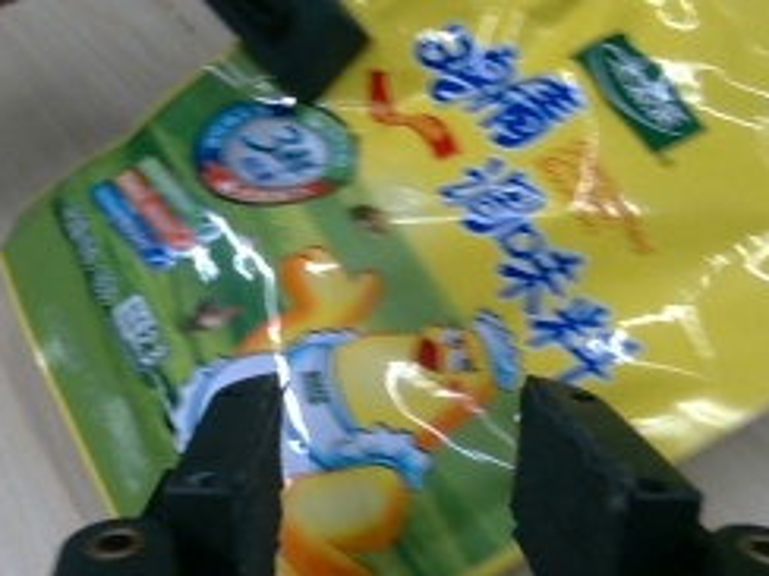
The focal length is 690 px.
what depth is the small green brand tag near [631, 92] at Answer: 15.5 cm
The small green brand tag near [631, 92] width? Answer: 1.4 cm
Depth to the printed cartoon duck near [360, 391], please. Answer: 15.2 cm
